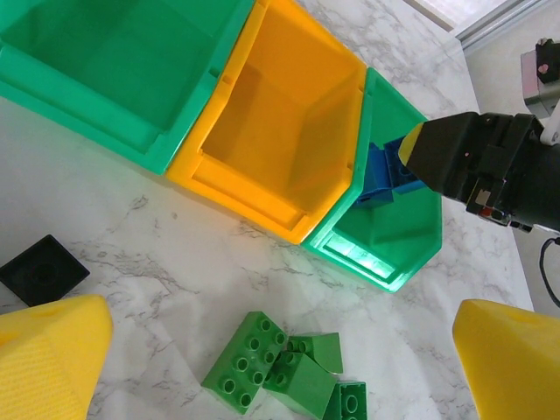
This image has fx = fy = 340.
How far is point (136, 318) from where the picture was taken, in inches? about 8.9 inches
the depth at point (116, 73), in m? about 0.262 metres
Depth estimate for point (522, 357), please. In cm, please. about 6.9 centimetres
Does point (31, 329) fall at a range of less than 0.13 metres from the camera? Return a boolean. true
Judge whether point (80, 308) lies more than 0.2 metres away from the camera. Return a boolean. false
